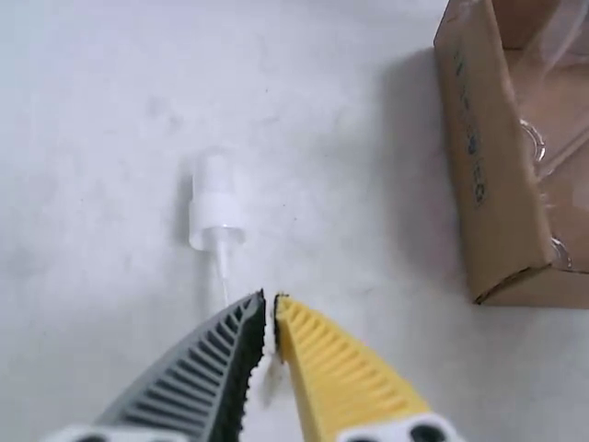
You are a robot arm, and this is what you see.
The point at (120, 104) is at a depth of 20 cm.
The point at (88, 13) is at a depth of 22 cm.
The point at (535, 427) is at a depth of 16 cm.
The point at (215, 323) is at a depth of 11 cm.
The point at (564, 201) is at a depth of 19 cm.
